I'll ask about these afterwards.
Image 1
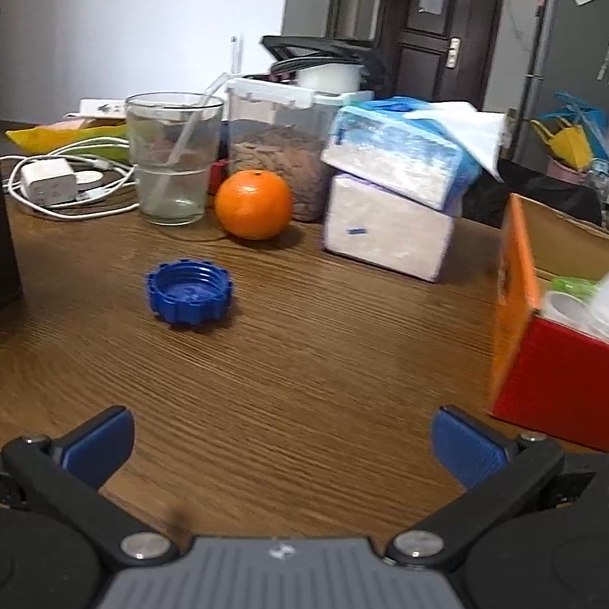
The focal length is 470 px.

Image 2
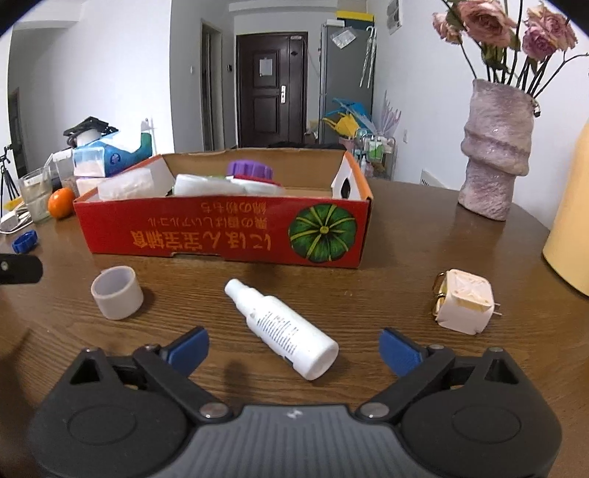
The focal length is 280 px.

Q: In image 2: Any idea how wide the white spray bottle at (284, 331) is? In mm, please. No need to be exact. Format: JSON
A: {"answer_mm": 28}
